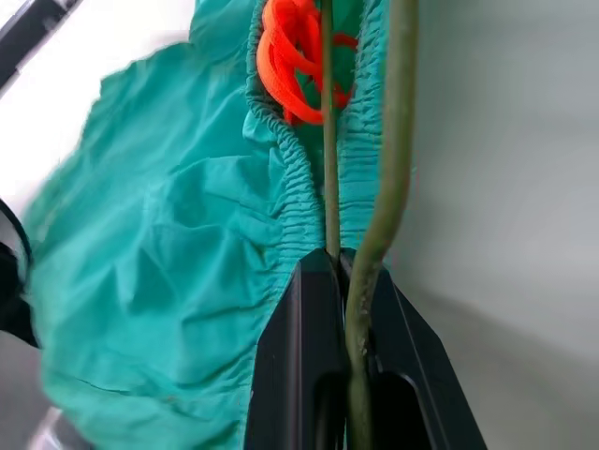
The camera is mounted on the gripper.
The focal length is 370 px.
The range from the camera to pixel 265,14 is 4.4 inches.
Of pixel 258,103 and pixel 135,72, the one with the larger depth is pixel 135,72.
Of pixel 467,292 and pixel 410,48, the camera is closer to pixel 410,48.
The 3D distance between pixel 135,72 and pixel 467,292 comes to 11.9 inches.
